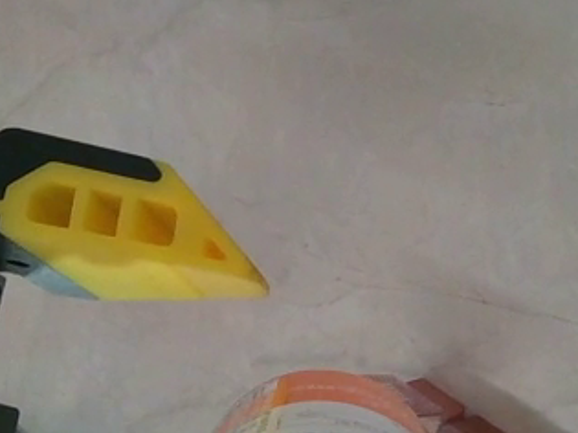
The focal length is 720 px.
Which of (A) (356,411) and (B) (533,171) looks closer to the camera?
(A) (356,411)

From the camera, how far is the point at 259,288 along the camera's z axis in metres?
0.17

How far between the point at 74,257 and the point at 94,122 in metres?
0.33

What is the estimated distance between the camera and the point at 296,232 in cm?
36.2

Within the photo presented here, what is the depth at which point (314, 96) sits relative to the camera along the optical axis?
1.154 ft

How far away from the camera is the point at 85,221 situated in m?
0.17

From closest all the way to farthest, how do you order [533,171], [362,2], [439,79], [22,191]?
[22,191], [533,171], [439,79], [362,2]

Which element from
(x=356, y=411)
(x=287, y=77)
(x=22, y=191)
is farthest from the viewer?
(x=287, y=77)

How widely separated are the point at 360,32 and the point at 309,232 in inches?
3.84

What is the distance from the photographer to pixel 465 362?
30.0 centimetres

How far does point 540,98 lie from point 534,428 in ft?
0.42

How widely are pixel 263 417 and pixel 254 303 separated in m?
0.29

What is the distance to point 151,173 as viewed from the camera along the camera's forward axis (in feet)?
0.56

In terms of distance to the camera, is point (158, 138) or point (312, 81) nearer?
point (312, 81)

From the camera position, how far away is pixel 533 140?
279 millimetres

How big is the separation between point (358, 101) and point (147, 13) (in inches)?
6.65

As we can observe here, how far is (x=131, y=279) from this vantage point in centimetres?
17.2

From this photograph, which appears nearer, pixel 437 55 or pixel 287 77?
pixel 437 55

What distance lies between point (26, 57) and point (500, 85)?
374mm

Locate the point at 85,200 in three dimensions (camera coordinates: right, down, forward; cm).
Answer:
(-4.7, -0.3, 16.6)

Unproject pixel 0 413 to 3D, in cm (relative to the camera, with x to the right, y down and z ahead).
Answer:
(-7.7, 5.3, 19.3)

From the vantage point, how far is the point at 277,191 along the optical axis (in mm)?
369

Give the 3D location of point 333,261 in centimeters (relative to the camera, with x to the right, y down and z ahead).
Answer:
(2.1, 2.2, 34.7)
